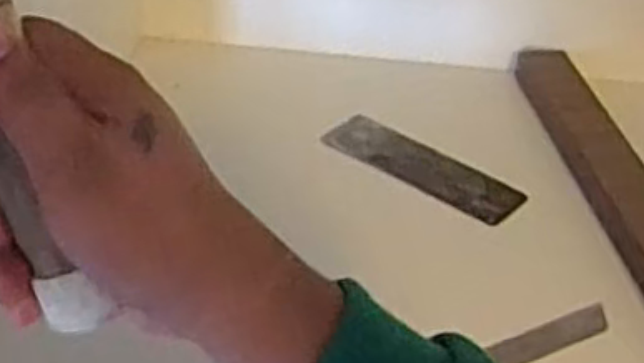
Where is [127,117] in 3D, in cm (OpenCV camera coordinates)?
(-6.4, -2.1, 31.9)

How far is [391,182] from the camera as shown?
60.2 cm

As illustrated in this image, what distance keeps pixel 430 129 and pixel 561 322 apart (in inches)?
7.34

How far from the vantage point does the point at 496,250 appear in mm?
566

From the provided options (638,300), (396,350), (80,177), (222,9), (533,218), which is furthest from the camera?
(222,9)

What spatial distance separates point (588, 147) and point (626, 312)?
128mm

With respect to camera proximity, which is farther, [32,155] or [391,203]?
[391,203]

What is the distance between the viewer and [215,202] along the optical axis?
13.05 inches

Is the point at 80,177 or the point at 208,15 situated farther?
the point at 208,15

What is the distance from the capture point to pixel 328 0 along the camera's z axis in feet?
2.468

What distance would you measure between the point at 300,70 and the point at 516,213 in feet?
0.639

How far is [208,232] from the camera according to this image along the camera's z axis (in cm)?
32.4

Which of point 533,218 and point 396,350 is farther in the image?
point 533,218

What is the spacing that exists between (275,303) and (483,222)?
267mm

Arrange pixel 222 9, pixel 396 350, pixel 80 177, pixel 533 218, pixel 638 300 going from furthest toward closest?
pixel 222 9
pixel 533 218
pixel 638 300
pixel 396 350
pixel 80 177

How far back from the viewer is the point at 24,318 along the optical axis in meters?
0.359

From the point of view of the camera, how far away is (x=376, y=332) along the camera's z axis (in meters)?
0.353

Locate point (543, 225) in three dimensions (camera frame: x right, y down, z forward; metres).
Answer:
(0.129, 0.025, 0.580)

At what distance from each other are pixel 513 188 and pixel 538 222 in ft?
0.111

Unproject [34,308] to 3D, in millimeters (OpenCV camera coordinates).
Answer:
(-105, 46, 359)

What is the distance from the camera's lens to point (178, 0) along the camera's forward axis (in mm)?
732

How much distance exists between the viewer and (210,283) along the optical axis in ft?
1.063

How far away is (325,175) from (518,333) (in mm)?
164
